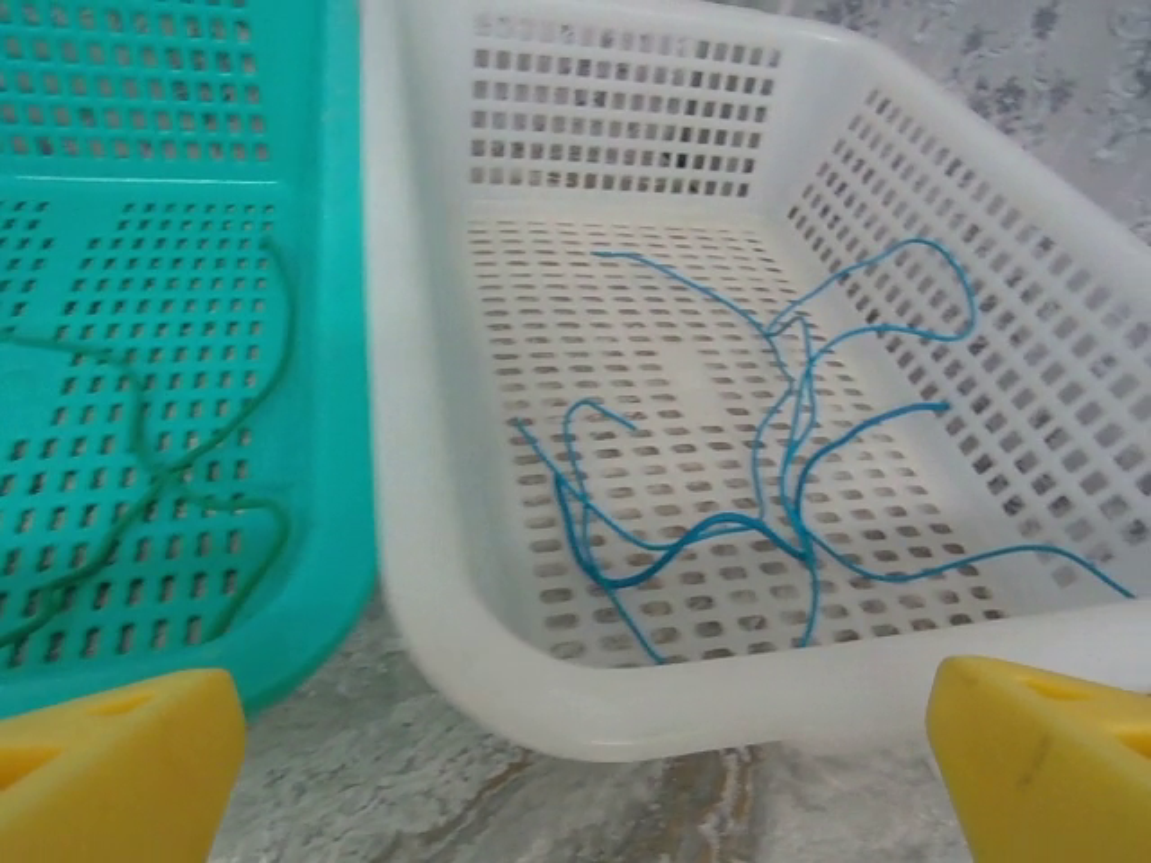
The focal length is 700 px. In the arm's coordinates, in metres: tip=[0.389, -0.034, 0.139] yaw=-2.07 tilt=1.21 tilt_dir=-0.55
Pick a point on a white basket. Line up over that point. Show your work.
White basket: at (758, 151)
Going straight down, the gripper lands at: (573, 737)
Error right in the image ≈ 0.114 m
Error up in the image ≈ 0.350 m
Image right, in the arm's axes = (cos(yaw), sin(yaw)) = (cos(-2.07), sin(-2.07)) = (-0.479, -0.878)
Image up, in the arm's axes = (-sin(yaw), cos(yaw)) = (0.878, -0.479)
Move = error right × image right + error up × image up = 0.114 × (-0.479, -0.878) + 0.350 × (0.878, -0.479) = (0.253, -0.268) m
Goal = tip + move = (0.389, -0.034) + (0.253, -0.268) = (0.642, -0.302) m
Distance to move = √(0.253² + (-0.268)²) = 0.369 m
Lined up to begin with (within 0.02 m)? 0.369 ≥ 0.02, so no
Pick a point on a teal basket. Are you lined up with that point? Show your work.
Teal basket: at (182, 135)
Going straight down, the gripper lands at: (573, 737)
Error right in the image ≈ -0.186 m
Error up in the image ≈ 0.305 m
Image right, in the arm's axes = (cos(yaw), sin(yaw)) = (cos(-2.07), sin(-2.07)) = (-0.479, -0.878)
Image up, in the arm's axes = (-sin(yaw), cos(yaw)) = (0.878, -0.479)
Move = error right × image right + error up × image up = -0.186 × (-0.479, -0.878) + 0.305 × (0.878, -0.479) = (0.357, 0.017) m
Goal = tip + move = (0.389, -0.034) + (0.357, 0.017) = (0.746, -0.017) m
Distance to move = √(0.357² + 0.017²) = 0.357 m
Lined up (within 0.02 m)? 0.357 ≥ 0.02, so no
